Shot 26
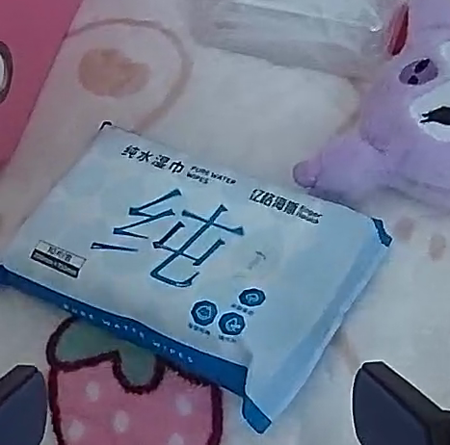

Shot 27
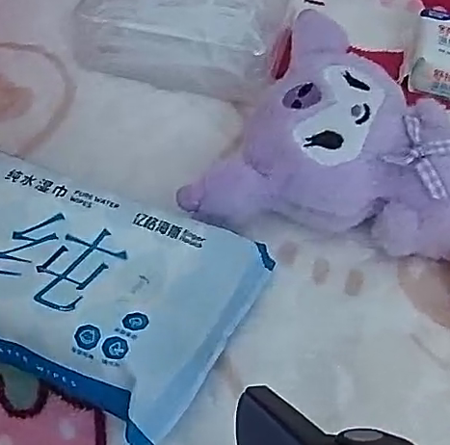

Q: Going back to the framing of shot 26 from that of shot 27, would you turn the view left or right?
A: Left.
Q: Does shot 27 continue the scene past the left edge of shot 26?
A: No.
